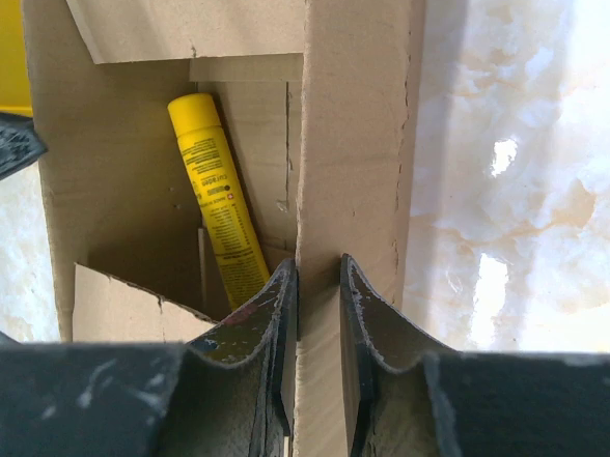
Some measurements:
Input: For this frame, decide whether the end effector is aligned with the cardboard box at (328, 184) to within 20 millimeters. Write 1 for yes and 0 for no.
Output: 0
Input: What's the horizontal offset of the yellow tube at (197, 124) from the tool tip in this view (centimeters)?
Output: Left by 7.8 centimeters
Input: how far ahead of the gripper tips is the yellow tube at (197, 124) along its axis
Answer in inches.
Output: 4.7 inches
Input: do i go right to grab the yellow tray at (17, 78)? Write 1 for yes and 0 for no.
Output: 0
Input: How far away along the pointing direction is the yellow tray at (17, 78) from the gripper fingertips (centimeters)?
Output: 25.3 centimeters
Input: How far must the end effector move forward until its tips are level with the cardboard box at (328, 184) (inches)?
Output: 0.4 inches
